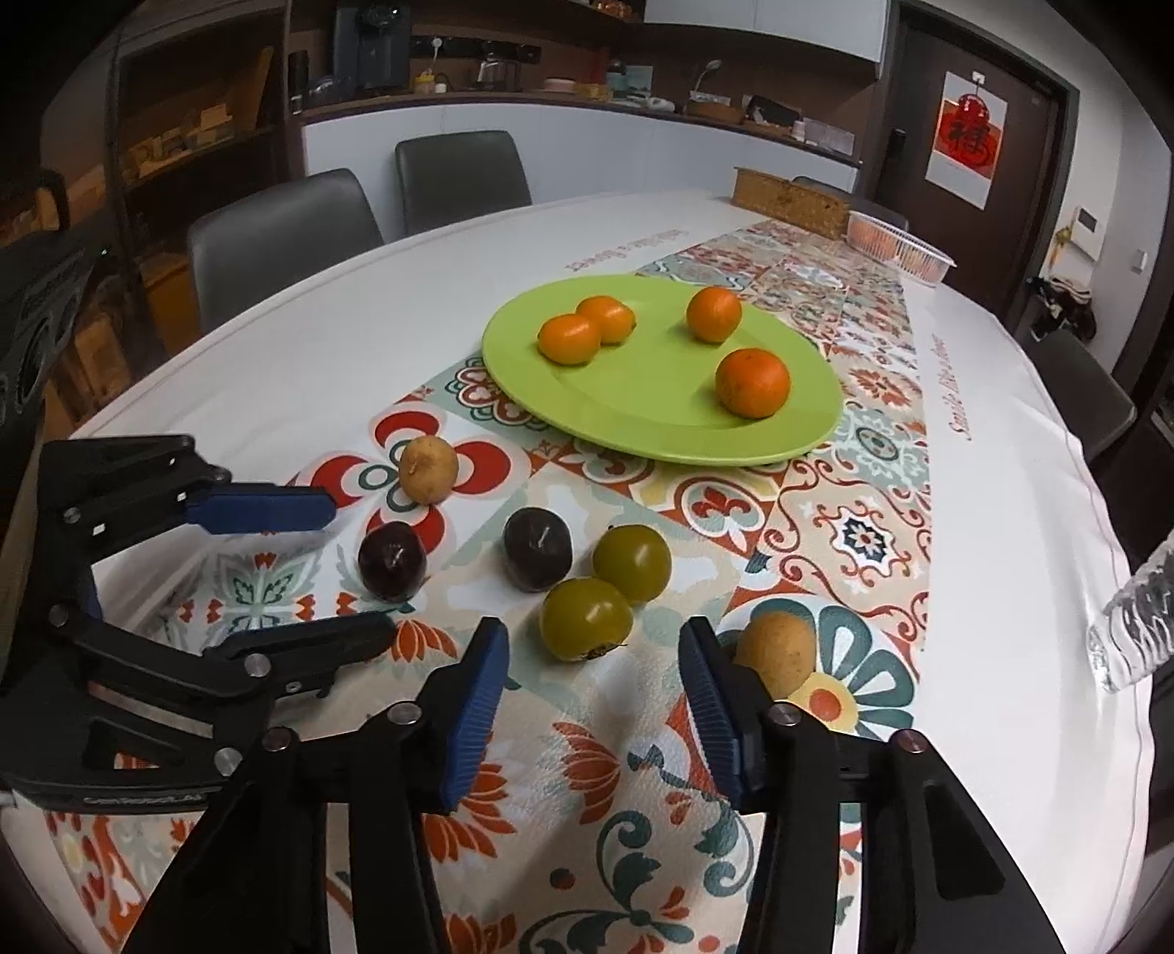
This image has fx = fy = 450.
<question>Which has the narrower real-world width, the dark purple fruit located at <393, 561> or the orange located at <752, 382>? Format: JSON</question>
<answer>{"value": "dark purple fruit"}</answer>
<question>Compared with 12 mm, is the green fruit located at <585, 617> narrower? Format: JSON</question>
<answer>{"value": false}</answer>
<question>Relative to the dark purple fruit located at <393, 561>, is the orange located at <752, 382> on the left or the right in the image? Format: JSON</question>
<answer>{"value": "right"}</answer>
